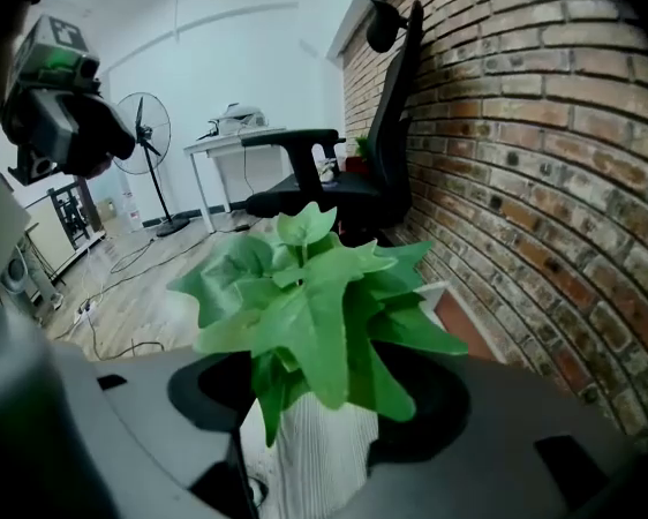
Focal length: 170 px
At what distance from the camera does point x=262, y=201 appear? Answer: 52.7 cm
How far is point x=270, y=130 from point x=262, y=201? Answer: 85.5 cm
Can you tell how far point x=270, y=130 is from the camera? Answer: 99.8 cm
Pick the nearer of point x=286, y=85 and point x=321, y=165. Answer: Point x=321, y=165
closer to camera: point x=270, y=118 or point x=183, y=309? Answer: Point x=183, y=309
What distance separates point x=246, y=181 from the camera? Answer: 170.2 cm
